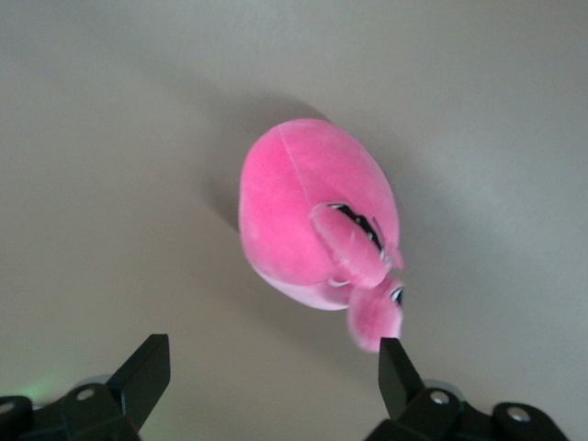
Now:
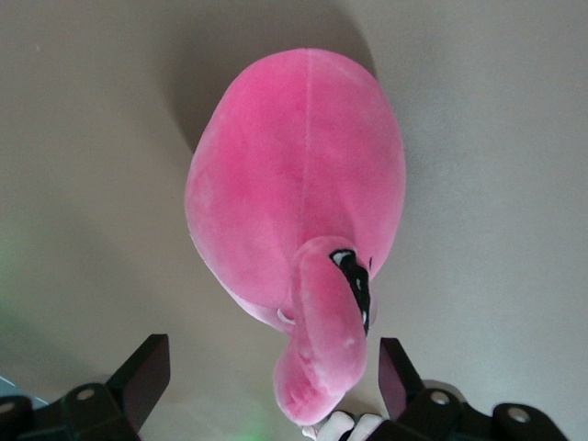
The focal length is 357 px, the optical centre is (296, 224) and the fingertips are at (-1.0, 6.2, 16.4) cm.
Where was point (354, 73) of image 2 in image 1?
[308, 122]
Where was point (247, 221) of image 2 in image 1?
[282, 228]
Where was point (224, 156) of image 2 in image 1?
[255, 202]
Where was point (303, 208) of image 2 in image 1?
[309, 200]
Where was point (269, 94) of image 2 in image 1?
[264, 155]
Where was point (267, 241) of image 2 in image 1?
[298, 231]
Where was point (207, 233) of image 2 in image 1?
[264, 252]
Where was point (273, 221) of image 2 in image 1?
[295, 218]
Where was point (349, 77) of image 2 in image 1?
[306, 125]
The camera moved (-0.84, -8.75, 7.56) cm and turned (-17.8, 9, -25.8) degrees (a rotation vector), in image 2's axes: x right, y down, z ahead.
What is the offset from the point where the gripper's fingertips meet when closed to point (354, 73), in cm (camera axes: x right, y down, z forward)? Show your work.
In image 1: (308, 122)
Lens distortion: small
Without the rotation = (308, 122) rotated by (17.8, -9, 25.8) degrees = (328, -4)
Shift in y = -4 − 73 = -77 px
Pixels from centre = -4 − 224 = -228 px
Depth = (focal length × move down − pixels from centre × move ahead) / shift = (357 × (-8.75) − (-228) × 7.56) / (-77) = (-3123.75 − (-1723.68)) / (-77) = -1400.07 / (-77) = 18.2 cm
Right of the camera = (x − centre x) × depth / focal length = (354 − 296) × 18.2 / 357 = 3.0 cm
Down from the camera = (y − centre y) × depth / focal length = (73 − 224) × 18.2 / 357 = -7.7 cm
Offset = (right, down, depth) − fingertips = (3.0, -7.7, 18.2) − (-1.0, 6.2, 16.4) = (4.0, -13.9, 1.8) cm
Between the fingers? no
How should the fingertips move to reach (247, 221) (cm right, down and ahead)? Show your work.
In image 1: (282, 228)
Lens distortion: small
Without the rotation = (282, 228) rotated by (17.8, -9, 25.8) degrees = (250, 96)
Shift in y = 96 − 221 = -125 px
Pixels from centre = 96 − 224 = -128 px
Depth = (focal length × move down − pixels from centre × move ahead) / shift = (357 × (-8.75) − (-128) × 7.56) / (-125) = (-3123.75 − (-967.68)) / (-125) = -2156.07 / (-125) = 17.2 cm
Right of the camera = (x − centre x) × depth / focal length = (247 − 296) × 17.2 / 357 = -2.4 cm
Down from the camera = (y − centre y) × depth / focal length = (221 − 224) × 17.2 / 357 = -0.1 cm
Offset = (right, down, depth) − fingertips = (-2.4, -0.1, 17.2) − (-1.0, 6.2, 16.4) = (-1.4, -6.3, 0.8) cm
Between the fingers? no
